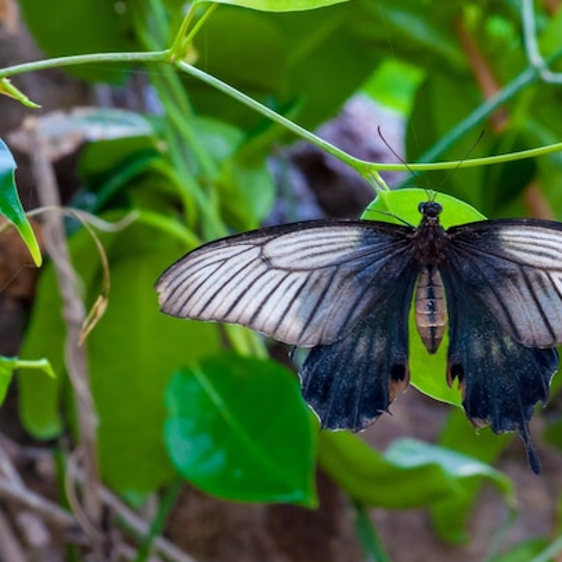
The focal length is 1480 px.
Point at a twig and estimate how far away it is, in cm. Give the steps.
Pixel: (71, 316)
Opposite edges: (33, 121), (96, 519)
Size in pixels = √((96 − 33)² + (519 − 121)²) = 403 px
Physical size ≈ 11.2 cm
Depth = focal length × physical size ÷ size in pixels = 1480 × 11.2 ÷ 403 = 41.1 cm
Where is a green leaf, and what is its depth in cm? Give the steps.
Pixel: (116, 350)
Opposite edges: (111, 483), (141, 212)
Size in pixels = √((141 − 111)² + (483 − 212)²) = 273 px
Physical size ≈ 8.1 cm
Depth = focal length × physical size ÷ size in pixels = 1480 × 8.1 ÷ 273 = 43.9 cm
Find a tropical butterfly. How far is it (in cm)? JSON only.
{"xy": [447, 291], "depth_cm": 33.8}
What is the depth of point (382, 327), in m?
0.33
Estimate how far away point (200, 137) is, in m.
0.44
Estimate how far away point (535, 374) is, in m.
0.33
